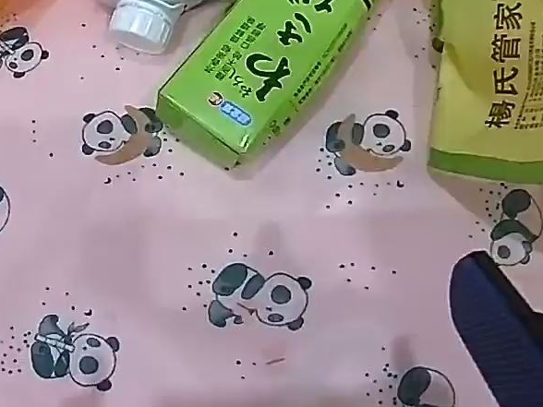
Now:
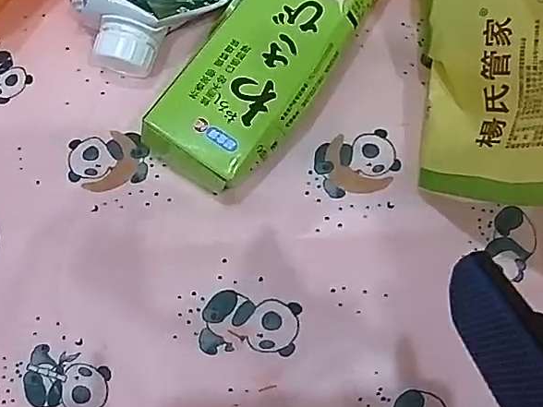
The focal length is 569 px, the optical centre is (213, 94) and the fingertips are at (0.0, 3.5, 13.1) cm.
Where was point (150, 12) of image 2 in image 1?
out of view
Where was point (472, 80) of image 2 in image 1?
[482, 63]
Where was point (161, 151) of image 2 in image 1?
[174, 126]
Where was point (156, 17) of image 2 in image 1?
out of view
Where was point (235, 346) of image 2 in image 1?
[244, 319]
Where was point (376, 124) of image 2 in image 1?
[387, 105]
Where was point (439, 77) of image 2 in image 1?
[450, 59]
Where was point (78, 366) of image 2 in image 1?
[86, 337]
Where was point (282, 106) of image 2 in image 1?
[296, 83]
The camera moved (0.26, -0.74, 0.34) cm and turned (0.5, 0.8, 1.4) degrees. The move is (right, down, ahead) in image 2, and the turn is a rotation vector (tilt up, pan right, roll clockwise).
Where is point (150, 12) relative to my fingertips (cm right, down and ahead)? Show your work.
In image 1: out of view, so can't triangulate
Depth by eye: about 23.6 cm
Right of the camera = (x - centre x) * depth / focal length = (150 - 213) * 23.6 / 569 = -2.6 cm
Down from the camera = (y - centre y) * depth / focal length = (12 - 94) * 23.6 / 569 = -3.4 cm
From the fingertips = (right, down, depth) - fingertips = (-2.6, -3.4, 23.6) - (0.0, 3.5, 13.1) = (-2.6, -6.9, 10.5) cm
Would closing now pinch that exact spot? no
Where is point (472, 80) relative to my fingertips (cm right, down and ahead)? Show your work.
In image 1: (482, 63)
Lens distortion: too large to triangulate
Depth by eye: about 20.1 cm
Right of the camera: about 9.9 cm
Down from the camera: about -0.5 cm
From the fingertips = (right, down, depth) - fingertips = (9.9, -0.5, 20.1) - (0.0, 3.5, 13.1) = (9.9, -4.0, 7.0) cm
Would closing now pinch that exact spot? no
